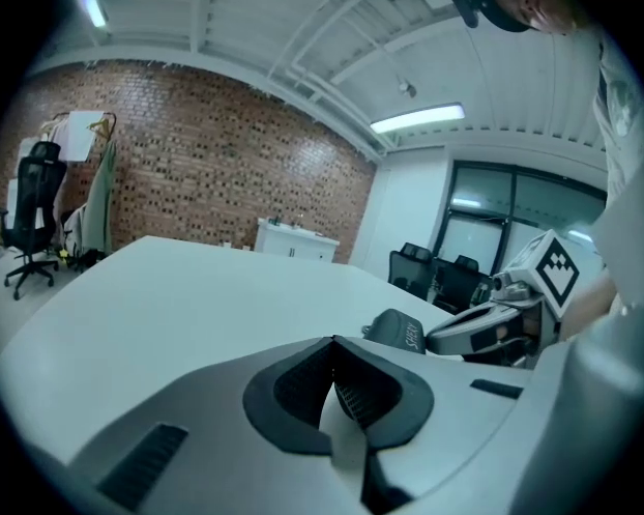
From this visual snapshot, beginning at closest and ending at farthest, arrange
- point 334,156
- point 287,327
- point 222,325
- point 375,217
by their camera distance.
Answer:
point 222,325 → point 287,327 → point 334,156 → point 375,217

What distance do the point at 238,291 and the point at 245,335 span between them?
101 mm

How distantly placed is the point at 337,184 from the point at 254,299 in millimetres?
2499

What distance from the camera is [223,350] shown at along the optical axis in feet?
0.417

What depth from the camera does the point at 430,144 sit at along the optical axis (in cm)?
178.8

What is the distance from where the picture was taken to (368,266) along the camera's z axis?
2632 mm

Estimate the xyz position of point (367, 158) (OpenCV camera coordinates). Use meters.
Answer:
(0.805, -1.827, 2.524)

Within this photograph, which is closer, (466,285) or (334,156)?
(466,285)

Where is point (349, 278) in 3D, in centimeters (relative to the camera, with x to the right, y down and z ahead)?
(9.0, 6.8, 50.6)

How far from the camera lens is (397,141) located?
2167mm

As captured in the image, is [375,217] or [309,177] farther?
[375,217]

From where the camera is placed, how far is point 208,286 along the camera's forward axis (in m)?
0.221

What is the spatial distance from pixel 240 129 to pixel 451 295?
3.215m

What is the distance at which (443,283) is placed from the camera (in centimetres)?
165.1

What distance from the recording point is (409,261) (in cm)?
144.7

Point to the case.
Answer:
[400, 331]

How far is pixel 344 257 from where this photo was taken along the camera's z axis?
9.599ft

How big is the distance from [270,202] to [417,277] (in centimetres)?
191.5
